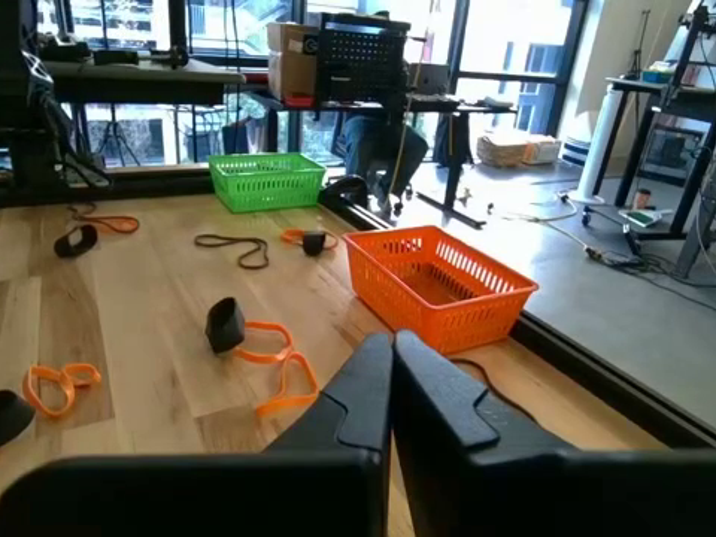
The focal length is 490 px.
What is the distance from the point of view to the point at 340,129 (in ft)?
10.610

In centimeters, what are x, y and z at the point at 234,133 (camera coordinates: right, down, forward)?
(-81.2, -89.0, 316.1)

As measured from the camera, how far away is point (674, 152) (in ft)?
15.358

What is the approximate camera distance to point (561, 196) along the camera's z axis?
4014 mm

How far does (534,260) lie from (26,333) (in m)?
2.776

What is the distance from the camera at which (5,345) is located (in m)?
0.354

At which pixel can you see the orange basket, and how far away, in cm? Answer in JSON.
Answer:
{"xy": [437, 284], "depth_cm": 49.8}

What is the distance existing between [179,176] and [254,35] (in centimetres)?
302.2

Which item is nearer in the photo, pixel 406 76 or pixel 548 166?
pixel 406 76

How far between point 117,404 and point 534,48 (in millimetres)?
5593

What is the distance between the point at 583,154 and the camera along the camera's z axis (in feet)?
17.480

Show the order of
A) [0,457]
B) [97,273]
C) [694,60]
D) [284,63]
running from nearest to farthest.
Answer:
1. [0,457]
2. [97,273]
3. [284,63]
4. [694,60]

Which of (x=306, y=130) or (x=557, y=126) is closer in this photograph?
(x=306, y=130)

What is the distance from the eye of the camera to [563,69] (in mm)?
5267

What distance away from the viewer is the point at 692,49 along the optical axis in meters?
2.687

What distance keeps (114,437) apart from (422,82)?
109.55 inches

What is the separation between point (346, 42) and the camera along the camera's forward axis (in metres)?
2.272

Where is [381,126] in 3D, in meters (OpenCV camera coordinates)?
(0.139, -0.865, 2.933)
